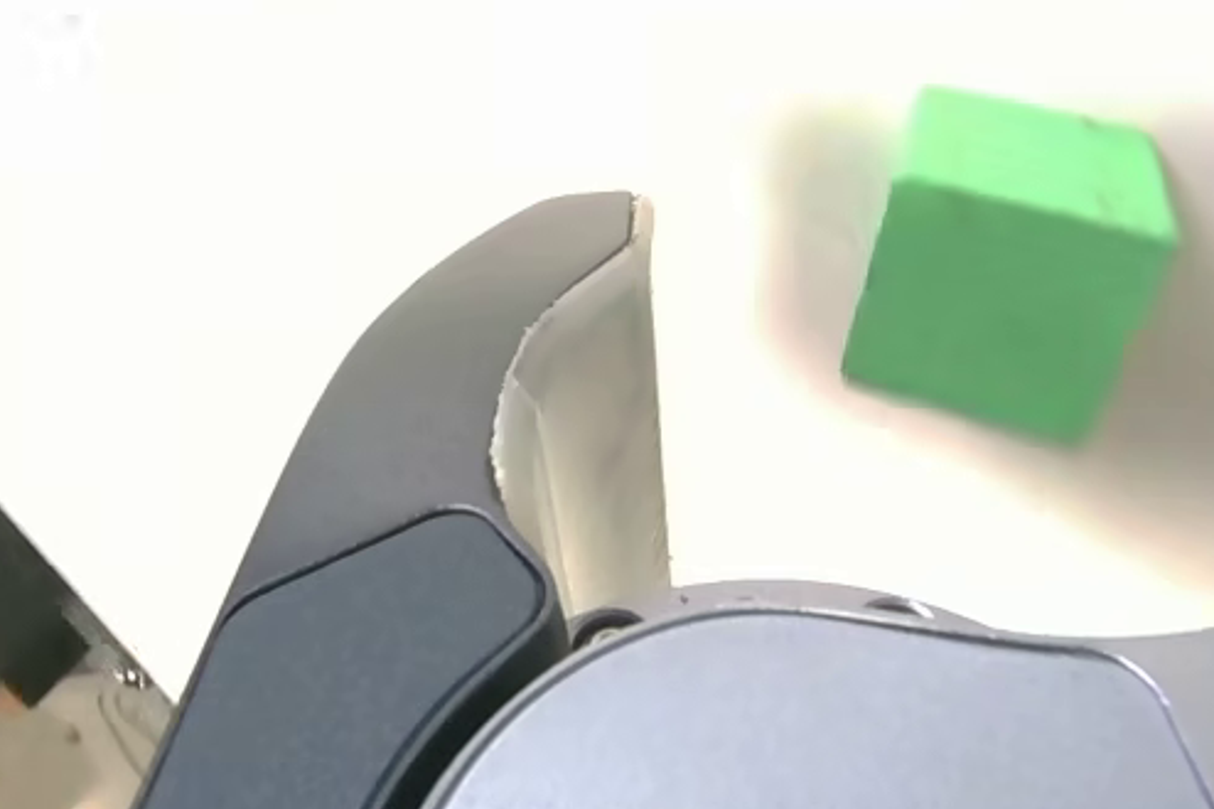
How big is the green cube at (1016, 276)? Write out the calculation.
Actual span ≈ 5.3 cm
Opposite edges: (977, 417), (1061, 114)
Span in pixels = √((1061 − 977)² + (417 − 114)²) = 314 px
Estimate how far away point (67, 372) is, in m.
0.31
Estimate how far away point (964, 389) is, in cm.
15.5
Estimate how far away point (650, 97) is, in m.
0.19
